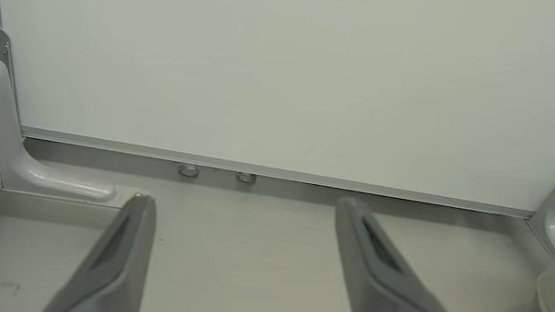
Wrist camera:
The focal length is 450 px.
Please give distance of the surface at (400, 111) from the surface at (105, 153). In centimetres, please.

52.2 centimetres

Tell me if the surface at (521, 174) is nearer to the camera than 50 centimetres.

No

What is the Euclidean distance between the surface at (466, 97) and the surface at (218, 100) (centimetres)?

38.1 centimetres

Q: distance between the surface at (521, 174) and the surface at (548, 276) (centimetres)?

23.7 centimetres

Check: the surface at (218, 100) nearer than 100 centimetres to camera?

Yes

